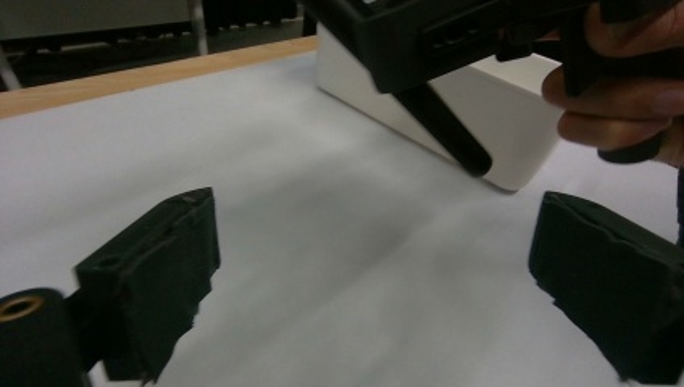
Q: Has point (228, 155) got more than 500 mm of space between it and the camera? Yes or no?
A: No
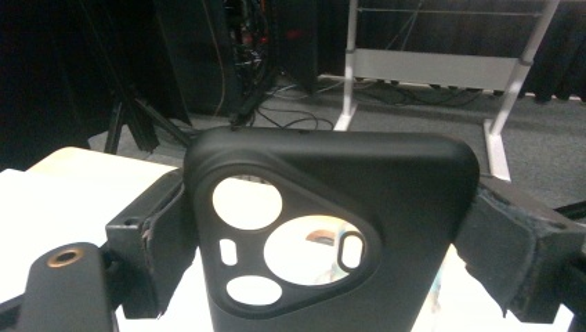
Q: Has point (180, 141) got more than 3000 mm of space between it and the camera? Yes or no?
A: No
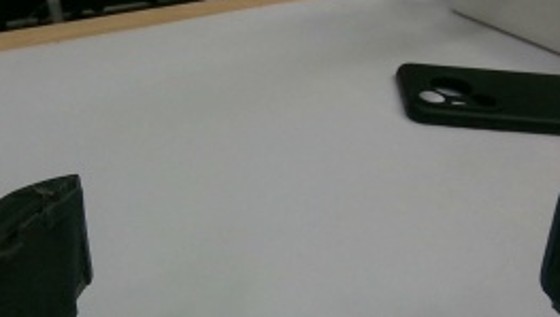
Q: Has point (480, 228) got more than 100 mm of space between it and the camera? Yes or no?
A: Yes
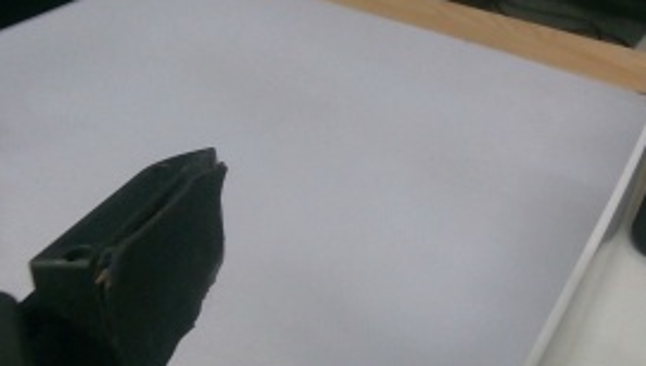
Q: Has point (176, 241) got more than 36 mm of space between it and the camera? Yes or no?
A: Yes
